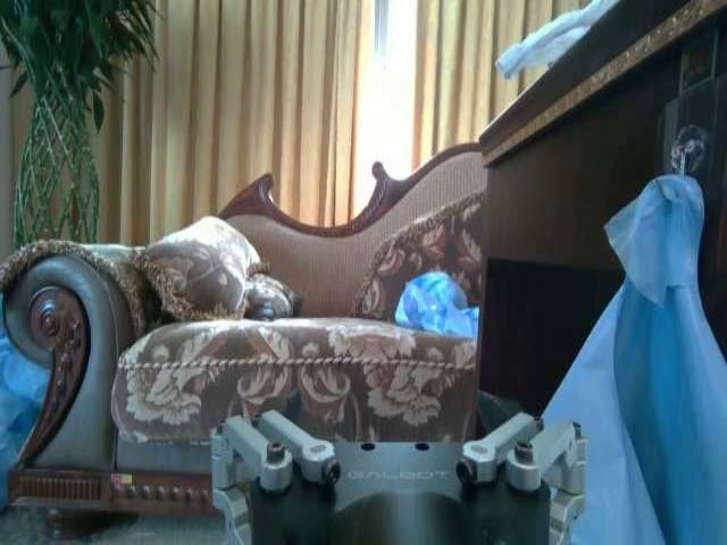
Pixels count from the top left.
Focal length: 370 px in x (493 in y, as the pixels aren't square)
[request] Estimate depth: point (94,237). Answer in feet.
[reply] 6.8 ft
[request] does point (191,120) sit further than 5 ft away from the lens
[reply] Yes
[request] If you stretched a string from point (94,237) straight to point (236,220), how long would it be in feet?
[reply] 3.0 ft
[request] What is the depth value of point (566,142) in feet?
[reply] 1.3 ft
